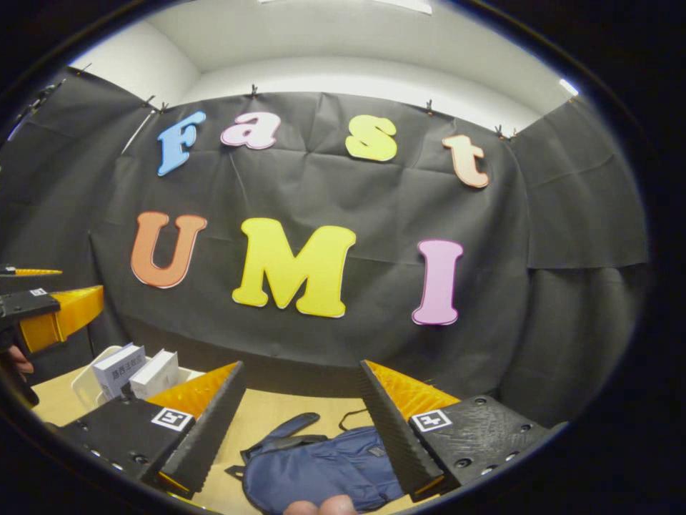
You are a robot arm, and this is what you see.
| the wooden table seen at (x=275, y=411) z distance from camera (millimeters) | 558 |
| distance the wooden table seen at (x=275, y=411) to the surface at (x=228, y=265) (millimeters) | 568 |
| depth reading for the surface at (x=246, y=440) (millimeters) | 378 |
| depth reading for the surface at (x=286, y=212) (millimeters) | 731 |
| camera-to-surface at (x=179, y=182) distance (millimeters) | 690 |
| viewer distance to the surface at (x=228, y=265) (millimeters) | 704 |
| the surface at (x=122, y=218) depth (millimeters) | 642 |
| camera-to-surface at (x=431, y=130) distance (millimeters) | 805 |
